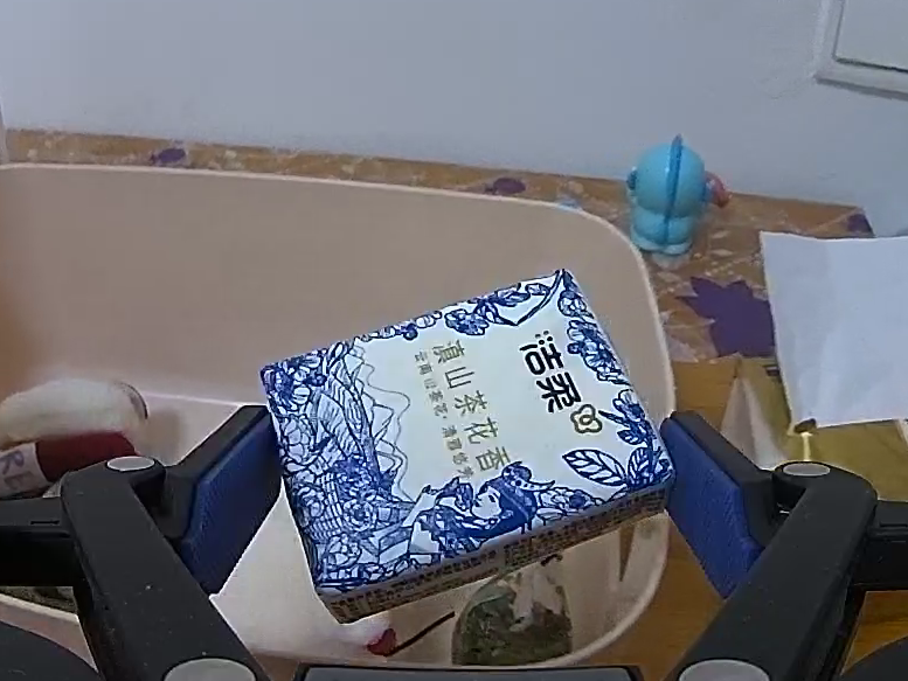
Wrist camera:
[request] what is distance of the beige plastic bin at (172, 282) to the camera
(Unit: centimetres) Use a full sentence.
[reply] The range from the camera to the beige plastic bin at (172, 282) is 36.1 cm.
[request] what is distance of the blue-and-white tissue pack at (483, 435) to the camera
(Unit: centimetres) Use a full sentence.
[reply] The range from the camera to the blue-and-white tissue pack at (483, 435) is 12.6 cm.
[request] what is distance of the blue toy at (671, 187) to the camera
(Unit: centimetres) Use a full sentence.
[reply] The range from the camera to the blue toy at (671, 187) is 49.4 cm.
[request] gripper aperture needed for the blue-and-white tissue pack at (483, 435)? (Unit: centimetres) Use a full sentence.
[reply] Measured across, the blue-and-white tissue pack at (483, 435) comes to 5.4 cm.
